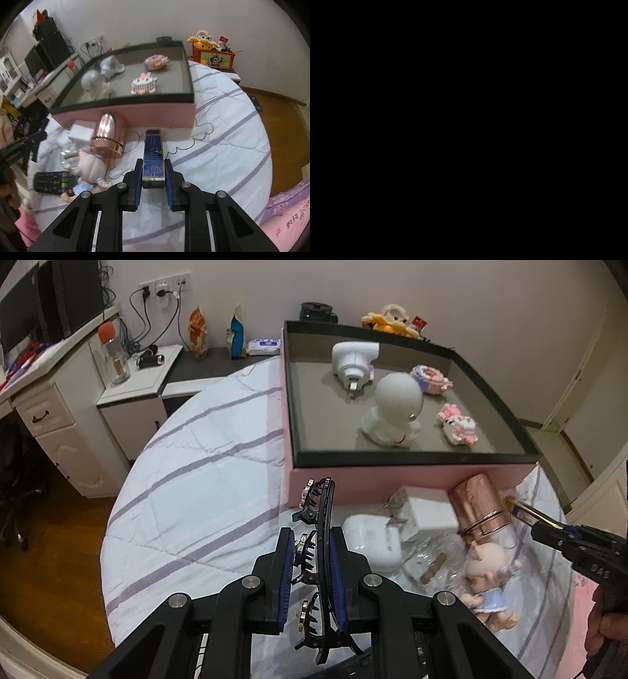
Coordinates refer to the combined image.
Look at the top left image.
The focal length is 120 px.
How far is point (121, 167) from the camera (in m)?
0.150
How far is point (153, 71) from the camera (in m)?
0.255
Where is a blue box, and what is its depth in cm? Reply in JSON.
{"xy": [153, 155], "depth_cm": 11.0}
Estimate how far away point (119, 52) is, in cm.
28.2
